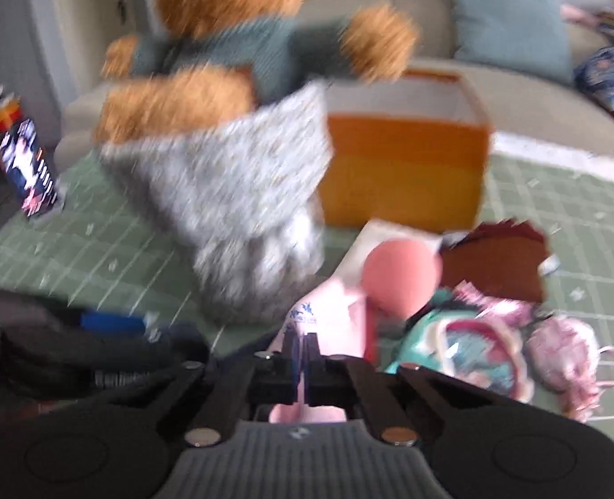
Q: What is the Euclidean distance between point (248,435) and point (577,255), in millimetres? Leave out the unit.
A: 359
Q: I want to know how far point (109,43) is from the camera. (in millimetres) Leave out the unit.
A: 2074
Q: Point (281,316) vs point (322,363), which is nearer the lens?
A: point (322,363)
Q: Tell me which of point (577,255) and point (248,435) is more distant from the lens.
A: point (577,255)
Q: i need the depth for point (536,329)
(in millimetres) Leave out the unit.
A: 201
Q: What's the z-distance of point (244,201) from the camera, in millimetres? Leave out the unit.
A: 167
